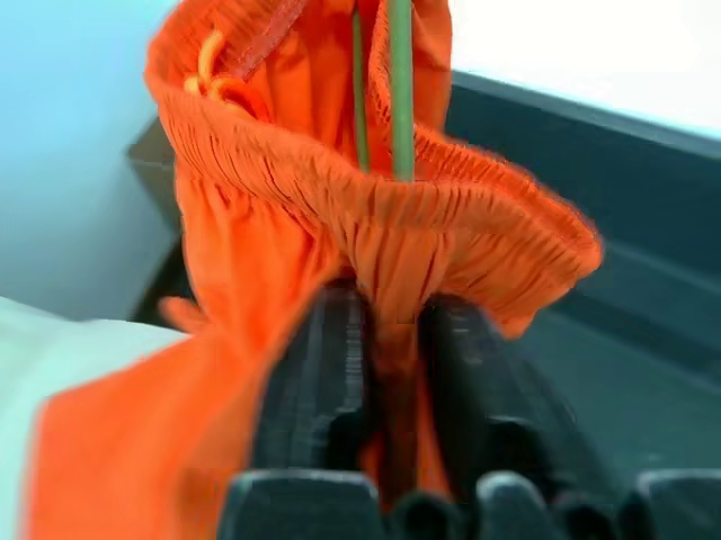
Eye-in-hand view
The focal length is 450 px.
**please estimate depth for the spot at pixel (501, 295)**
9 centimeters

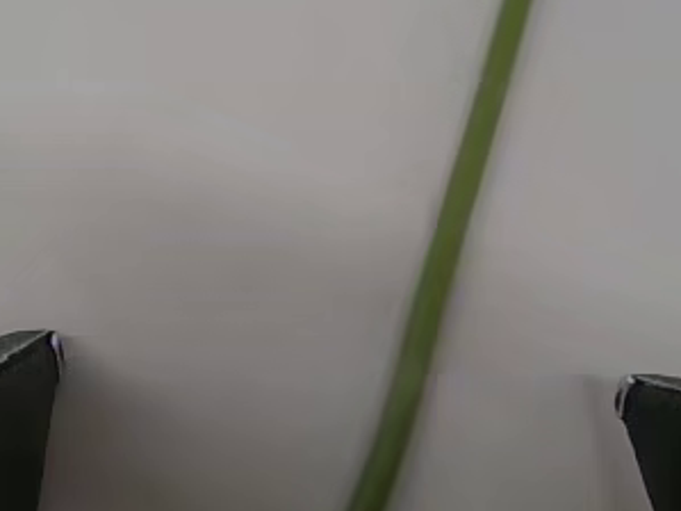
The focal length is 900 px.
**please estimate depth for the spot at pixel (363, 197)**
12 centimeters

